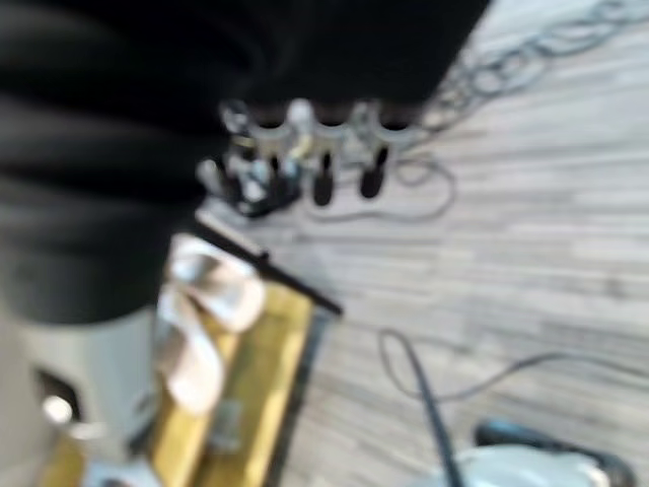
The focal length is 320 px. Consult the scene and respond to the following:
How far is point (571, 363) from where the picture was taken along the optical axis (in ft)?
1.753

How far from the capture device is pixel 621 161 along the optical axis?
60.8 centimetres

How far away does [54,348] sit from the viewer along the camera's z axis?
10.5 cm

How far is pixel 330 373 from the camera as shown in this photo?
742 mm

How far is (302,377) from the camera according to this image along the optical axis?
769mm

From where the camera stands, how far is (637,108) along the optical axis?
2.050ft

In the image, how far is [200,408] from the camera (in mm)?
471

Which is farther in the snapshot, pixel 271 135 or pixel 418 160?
pixel 418 160

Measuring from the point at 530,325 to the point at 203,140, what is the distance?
685 mm

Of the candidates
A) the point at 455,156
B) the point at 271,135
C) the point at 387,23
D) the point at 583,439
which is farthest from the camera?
the point at 455,156

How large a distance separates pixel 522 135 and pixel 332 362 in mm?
685

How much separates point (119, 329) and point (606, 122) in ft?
3.002

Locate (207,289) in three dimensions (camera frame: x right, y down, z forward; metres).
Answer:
(-0.179, 0.054, 0.562)

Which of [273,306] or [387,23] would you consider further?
[273,306]

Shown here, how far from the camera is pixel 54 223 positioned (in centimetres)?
7.4

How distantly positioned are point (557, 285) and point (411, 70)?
25.77 inches

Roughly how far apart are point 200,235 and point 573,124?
79.9 cm

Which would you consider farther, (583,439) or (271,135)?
(583,439)

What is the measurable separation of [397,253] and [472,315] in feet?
0.733

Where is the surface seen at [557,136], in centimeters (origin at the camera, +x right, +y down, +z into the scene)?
(53.6, -26.5, 69.2)

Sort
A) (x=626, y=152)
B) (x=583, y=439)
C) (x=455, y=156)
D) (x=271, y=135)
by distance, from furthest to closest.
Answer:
(x=455, y=156)
(x=626, y=152)
(x=583, y=439)
(x=271, y=135)

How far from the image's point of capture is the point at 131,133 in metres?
0.063

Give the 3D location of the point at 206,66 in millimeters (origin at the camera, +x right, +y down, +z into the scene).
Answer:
(-19, -35, 59)
